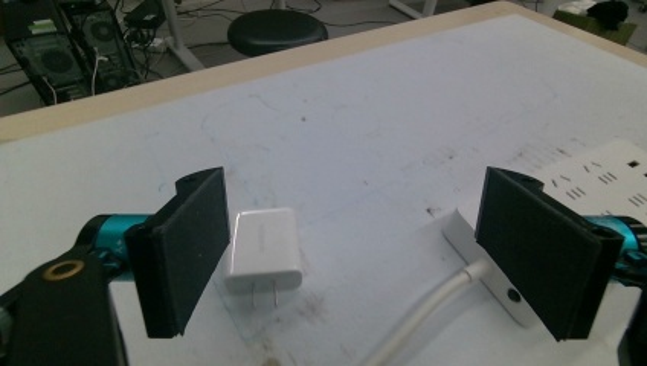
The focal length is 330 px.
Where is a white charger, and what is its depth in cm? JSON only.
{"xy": [261, 255], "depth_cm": 20.1}
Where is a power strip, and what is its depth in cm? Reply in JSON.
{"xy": [595, 182], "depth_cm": 27.0}
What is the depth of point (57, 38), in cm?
131.8
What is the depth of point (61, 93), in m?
1.43
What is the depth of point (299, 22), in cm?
109.2
